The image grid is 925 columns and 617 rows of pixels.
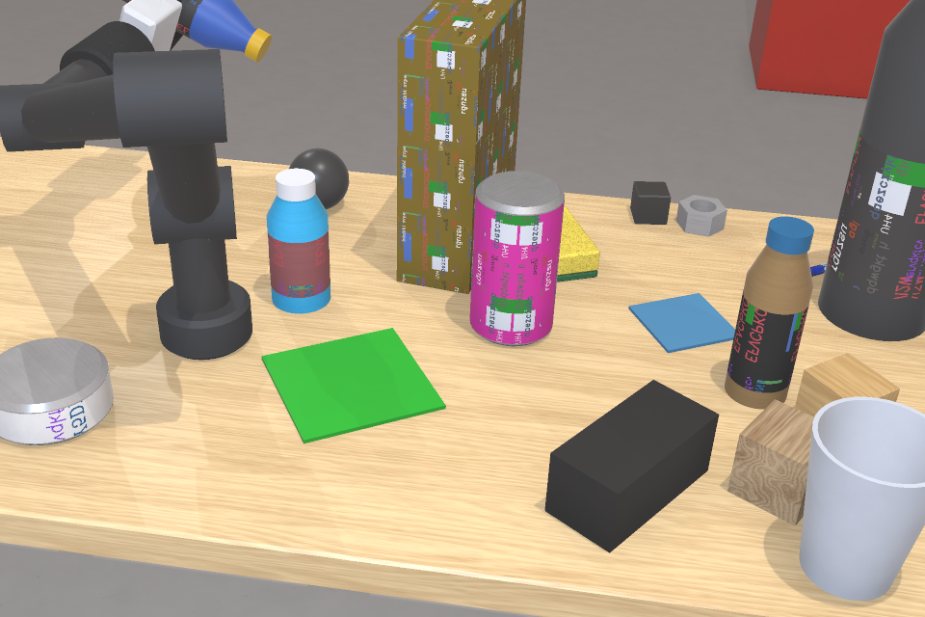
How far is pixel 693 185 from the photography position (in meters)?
3.015

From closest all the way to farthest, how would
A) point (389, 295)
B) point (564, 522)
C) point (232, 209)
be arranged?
point (564, 522) → point (232, 209) → point (389, 295)

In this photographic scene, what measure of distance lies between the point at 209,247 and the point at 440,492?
0.246 m

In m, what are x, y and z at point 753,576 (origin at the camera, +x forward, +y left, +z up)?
(0.689, -0.176, -0.162)

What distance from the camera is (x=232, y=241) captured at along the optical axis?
1003mm

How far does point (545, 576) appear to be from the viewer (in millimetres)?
684

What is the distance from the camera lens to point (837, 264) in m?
0.907

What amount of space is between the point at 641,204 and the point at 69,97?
512 millimetres

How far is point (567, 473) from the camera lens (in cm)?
70.1

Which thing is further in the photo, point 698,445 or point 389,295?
point 389,295

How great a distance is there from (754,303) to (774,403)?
0.246 ft

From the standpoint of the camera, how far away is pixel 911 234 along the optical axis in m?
0.854

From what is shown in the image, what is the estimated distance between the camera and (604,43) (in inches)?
153.17

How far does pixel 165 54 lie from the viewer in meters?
0.635

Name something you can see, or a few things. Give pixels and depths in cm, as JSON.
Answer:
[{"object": "bottle", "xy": [772, 316], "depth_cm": 78.5}, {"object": "block", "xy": [774, 462], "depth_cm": 71.7}]

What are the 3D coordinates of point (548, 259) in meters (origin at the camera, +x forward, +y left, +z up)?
(0.847, -0.064, 0.036)

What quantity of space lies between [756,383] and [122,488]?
17.41 inches

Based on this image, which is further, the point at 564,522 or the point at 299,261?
the point at 299,261
